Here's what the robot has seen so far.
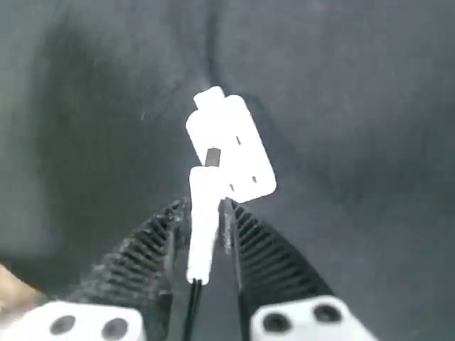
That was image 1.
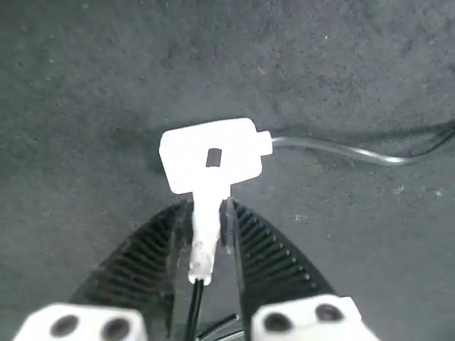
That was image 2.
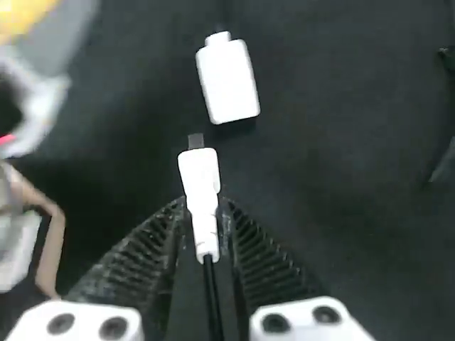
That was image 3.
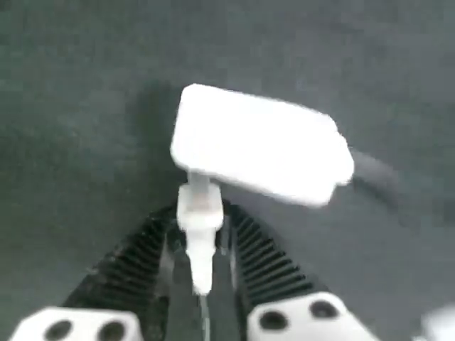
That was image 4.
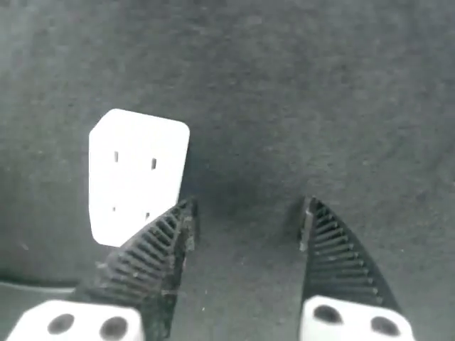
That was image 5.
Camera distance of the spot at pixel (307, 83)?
0.106 m.
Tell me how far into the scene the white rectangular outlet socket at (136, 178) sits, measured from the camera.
0.119 m.
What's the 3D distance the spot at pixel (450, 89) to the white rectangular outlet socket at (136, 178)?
Best guess: 0.110 m.
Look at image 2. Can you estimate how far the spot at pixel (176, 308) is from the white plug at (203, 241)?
They're about 0.152 m apart.
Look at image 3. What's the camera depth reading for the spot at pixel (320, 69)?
The camera is 0.227 m from the spot at pixel (320, 69).
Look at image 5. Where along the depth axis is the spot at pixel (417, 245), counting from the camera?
The spot at pixel (417, 245) sits about 0.135 m away.
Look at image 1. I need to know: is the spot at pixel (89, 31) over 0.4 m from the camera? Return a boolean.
False
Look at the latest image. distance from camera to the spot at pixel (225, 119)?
I'd estimate 0.114 m.
